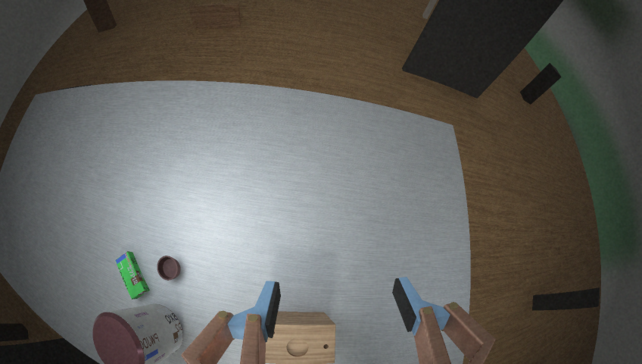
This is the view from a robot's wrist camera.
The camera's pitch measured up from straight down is 23°.
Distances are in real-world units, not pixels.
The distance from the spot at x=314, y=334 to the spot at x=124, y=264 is 27.3 centimetres.
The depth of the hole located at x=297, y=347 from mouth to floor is 0.4 centimetres.
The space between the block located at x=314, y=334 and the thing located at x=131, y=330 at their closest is 11.5 centimetres.
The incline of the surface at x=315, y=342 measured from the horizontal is 0°.
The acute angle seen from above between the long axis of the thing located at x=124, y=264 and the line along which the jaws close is 54°.
